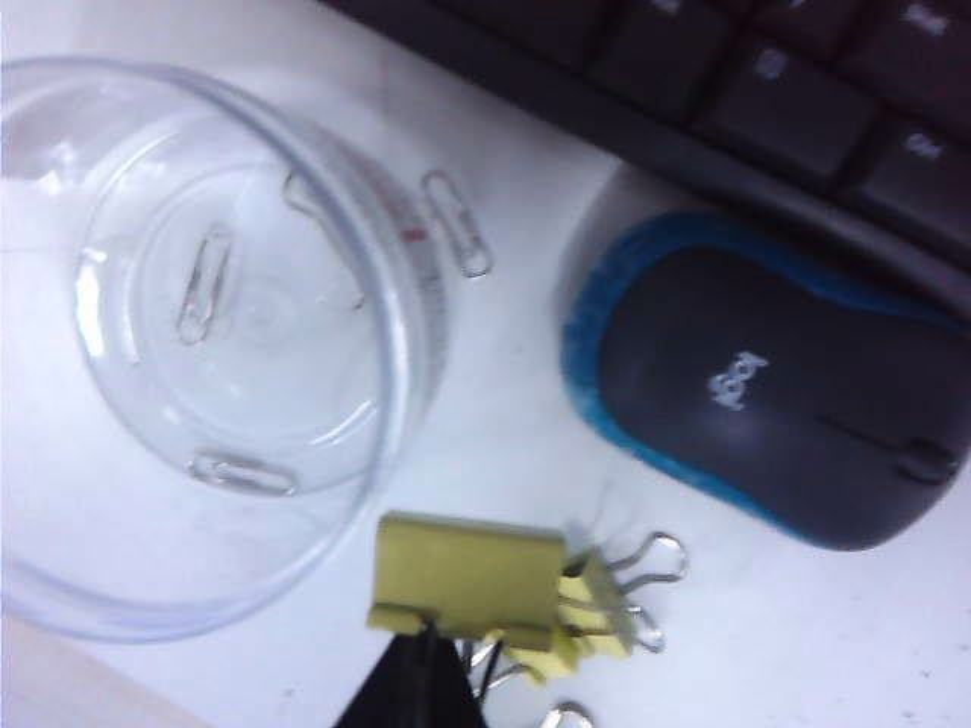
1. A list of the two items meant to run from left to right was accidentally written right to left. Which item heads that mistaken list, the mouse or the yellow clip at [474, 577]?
the mouse
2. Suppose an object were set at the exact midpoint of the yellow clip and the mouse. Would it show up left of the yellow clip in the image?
no
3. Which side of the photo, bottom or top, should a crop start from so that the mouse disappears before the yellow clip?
top
